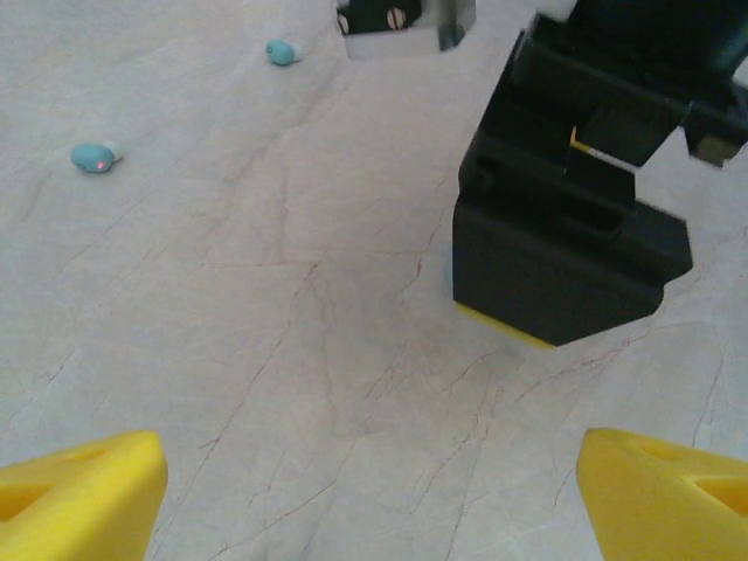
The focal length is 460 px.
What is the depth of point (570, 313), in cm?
13.2
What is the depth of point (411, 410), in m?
0.20
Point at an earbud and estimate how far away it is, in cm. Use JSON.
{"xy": [284, 53], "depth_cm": 33.6}
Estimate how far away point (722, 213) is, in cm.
27.2
